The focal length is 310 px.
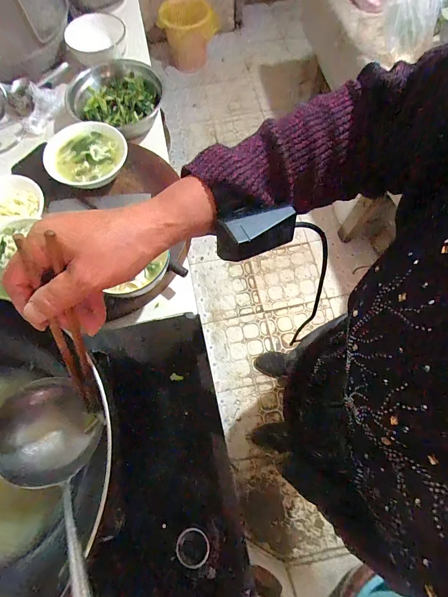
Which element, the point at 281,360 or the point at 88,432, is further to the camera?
the point at 281,360

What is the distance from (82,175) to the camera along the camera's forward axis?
564mm

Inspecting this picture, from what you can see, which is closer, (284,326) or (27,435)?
(27,435)

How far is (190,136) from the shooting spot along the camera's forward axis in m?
1.673

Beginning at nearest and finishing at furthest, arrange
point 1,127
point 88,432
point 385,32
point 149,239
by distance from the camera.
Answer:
point 149,239 < point 88,432 < point 1,127 < point 385,32

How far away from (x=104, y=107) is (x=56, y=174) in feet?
0.818

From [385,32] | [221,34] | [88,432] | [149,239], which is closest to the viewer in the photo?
[149,239]

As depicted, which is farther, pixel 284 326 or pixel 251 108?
pixel 251 108

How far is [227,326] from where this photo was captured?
135.4cm

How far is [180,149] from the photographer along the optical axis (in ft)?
5.543

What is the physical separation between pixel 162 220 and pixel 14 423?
0.286m

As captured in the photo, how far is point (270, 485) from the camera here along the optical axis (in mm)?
1150

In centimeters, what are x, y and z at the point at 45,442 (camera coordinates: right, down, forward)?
(-19.9, 16.1, 34.7)

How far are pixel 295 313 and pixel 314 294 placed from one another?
0.129 meters

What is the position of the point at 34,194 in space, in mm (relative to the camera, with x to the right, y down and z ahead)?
(-333, -182, 544)

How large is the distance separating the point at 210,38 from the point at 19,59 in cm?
138.6

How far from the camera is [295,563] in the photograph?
3.331 feet

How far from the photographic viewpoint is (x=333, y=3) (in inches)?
39.95

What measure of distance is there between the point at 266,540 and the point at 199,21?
2.339m

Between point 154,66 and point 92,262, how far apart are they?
2.202 metres

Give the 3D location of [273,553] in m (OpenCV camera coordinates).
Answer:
(0.165, 0.847, 1.032)

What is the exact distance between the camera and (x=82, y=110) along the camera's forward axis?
0.665m

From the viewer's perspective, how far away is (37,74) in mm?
729
